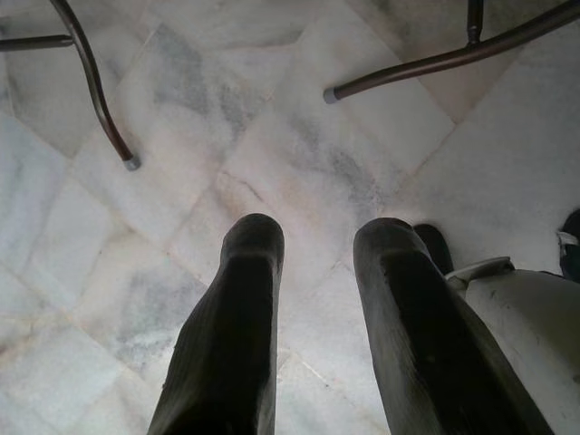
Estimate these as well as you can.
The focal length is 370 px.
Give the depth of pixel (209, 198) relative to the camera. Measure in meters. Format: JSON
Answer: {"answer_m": 0.662}
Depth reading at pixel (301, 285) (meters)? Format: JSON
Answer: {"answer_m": 0.640}
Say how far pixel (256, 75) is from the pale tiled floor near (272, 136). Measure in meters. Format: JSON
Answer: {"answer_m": 0.109}
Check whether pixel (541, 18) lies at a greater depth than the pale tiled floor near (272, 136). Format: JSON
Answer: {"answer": false}
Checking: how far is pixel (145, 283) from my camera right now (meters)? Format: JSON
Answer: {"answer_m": 0.694}
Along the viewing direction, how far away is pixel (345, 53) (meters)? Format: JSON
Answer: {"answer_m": 0.608}
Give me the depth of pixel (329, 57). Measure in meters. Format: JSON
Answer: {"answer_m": 0.613}
